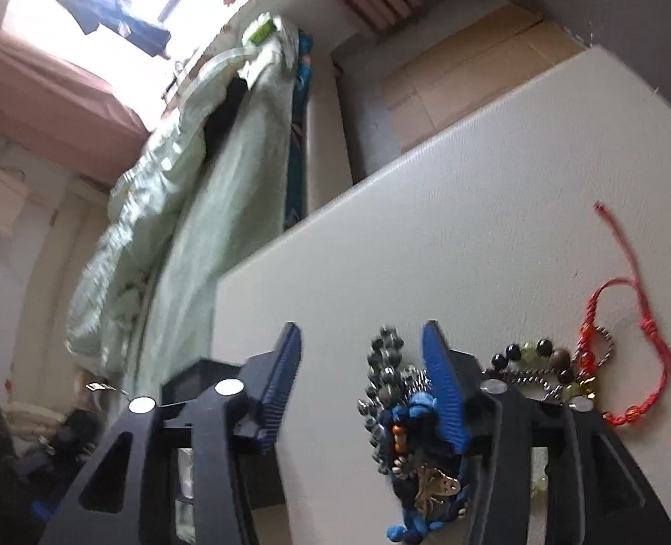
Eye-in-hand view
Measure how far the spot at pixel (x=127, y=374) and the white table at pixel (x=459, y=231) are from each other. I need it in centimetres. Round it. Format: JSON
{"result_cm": 91}
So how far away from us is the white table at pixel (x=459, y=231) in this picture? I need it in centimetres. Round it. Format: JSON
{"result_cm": 17}
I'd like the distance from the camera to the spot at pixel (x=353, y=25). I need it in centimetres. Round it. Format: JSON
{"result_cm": 113}
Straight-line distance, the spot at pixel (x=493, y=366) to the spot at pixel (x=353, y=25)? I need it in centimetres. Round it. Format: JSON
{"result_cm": 158}
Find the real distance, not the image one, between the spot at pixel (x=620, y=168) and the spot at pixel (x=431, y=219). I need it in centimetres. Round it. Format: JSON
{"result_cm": 12}
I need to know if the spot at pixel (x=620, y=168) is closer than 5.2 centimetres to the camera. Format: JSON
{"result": false}
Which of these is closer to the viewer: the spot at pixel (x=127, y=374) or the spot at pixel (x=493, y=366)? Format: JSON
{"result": "spot at pixel (x=493, y=366)"}
